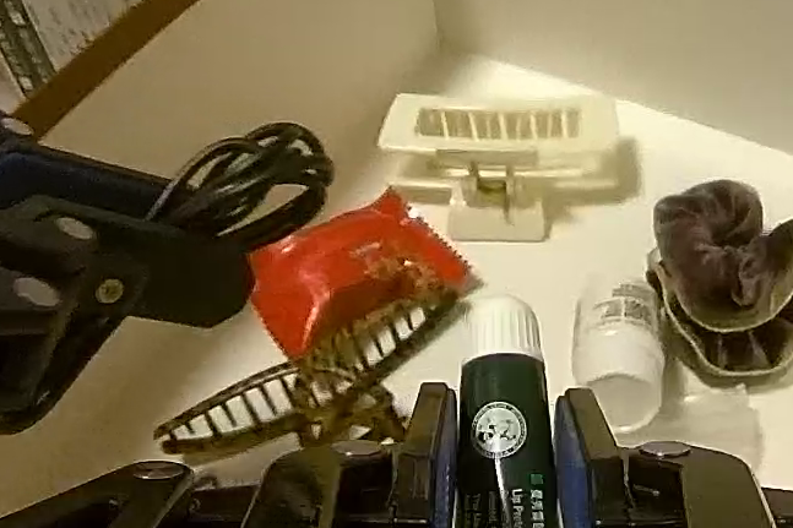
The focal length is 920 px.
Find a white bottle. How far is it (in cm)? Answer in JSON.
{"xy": [618, 317], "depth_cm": 26.7}
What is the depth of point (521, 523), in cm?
11.0
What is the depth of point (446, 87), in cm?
39.2
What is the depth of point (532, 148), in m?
0.32
